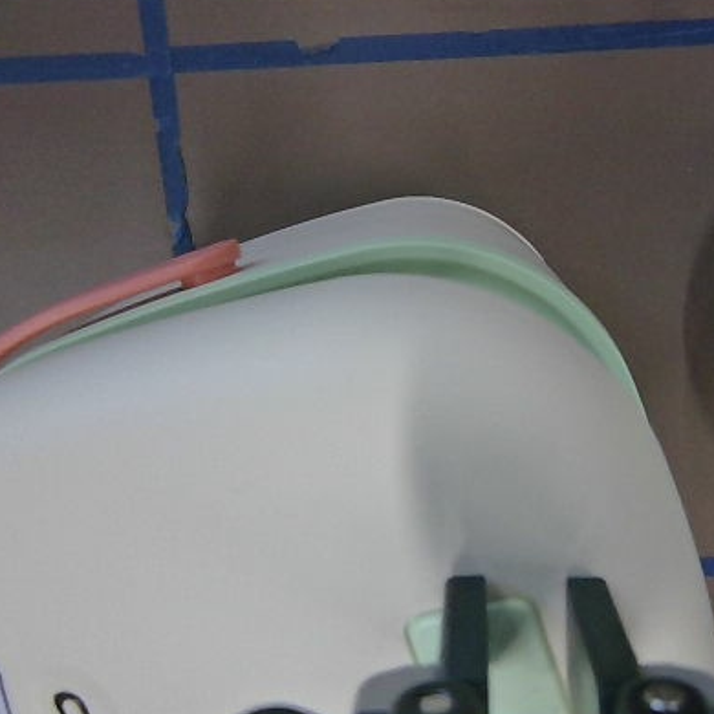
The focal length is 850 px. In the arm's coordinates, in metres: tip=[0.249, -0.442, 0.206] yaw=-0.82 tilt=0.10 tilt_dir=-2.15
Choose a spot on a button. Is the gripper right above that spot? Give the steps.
Button: pixel (515, 670)
Going straight down, the gripper lands at: (516, 577)
Offset right in the image ≈ -0.005 m
Offset up in the image ≈ 0.015 m (as if seen from straight overhead; perspective puts the point's pixel below the landing spot)
Image right, in the arm's axes = (cos(yaw), sin(yaw)) = (cos(-0.82), sin(-0.82)) = (0.682, -0.731)
Image up, in the arm's axes = (-sin(yaw), cos(yaw)) = (0.731, 0.682)
Move = offset right * image right + offset up * image up = -0.005 * (0.682, -0.731) + 0.015 * (0.731, 0.682) = (0.008, 0.014) m
New position = tip + move = (0.249, -0.442) + (0.008, 0.014) = (0.257, -0.428) m
Length of the move = sqrt(0.008^2 + 0.014^2) = 0.016 m
Lined up (within 0.02 m)? 0.016 < 0.02, so yes
